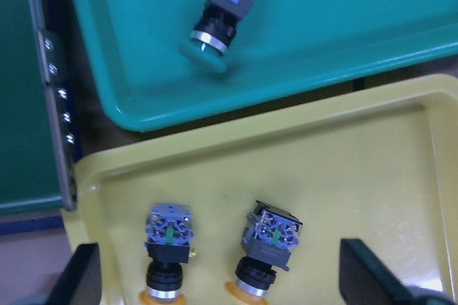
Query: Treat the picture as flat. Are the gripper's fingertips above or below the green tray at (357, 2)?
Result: The gripper's fingertips appear below the green tray at (357, 2) in the picture.
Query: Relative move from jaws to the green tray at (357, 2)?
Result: 11.9 cm right, 12.4 cm up and 16.2 cm forward in the gripper frame.
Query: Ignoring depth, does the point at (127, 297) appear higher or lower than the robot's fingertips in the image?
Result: The point at (127, 297) is lower in the image.
